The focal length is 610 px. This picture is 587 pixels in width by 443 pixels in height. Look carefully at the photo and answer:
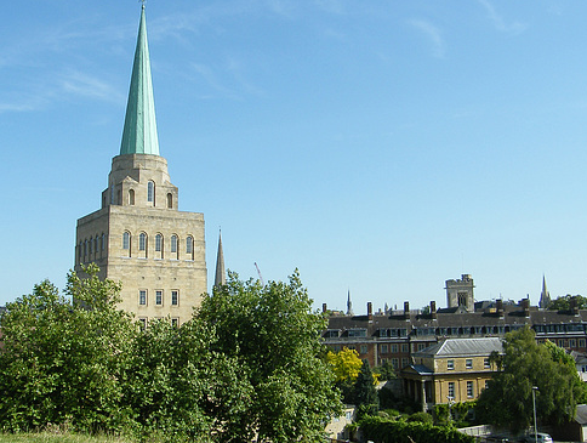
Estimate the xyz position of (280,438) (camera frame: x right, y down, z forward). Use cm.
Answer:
(-42, 705, 1989)

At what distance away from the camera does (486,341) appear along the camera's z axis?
2524 inches

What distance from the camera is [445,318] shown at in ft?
253

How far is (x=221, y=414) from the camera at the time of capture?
2027 cm

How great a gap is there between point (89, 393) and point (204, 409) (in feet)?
12.8

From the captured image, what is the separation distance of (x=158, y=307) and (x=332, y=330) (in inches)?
1307

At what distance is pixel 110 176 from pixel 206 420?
1385 inches

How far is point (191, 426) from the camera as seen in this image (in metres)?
18.9

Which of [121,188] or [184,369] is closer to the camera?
[184,369]

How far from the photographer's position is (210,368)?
20.5 metres

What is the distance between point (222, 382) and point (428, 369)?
145ft

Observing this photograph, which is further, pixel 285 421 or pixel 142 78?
pixel 142 78

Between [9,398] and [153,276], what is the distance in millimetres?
29597

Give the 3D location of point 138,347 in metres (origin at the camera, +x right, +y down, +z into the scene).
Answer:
(-5.53, 4.51, 21.69)

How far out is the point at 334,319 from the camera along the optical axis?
78.4 meters

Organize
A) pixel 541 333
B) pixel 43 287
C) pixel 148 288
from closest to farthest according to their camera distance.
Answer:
1. pixel 43 287
2. pixel 148 288
3. pixel 541 333

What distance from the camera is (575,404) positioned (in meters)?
47.1

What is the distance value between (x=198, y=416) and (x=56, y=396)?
4.44m

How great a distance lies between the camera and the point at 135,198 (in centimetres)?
4885

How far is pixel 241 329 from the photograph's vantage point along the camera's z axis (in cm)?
2308

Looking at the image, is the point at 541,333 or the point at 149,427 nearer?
the point at 149,427

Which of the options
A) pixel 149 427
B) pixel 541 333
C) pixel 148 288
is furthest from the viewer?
pixel 541 333

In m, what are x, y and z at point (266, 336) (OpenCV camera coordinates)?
(-1.02, 4.26, 22.63)
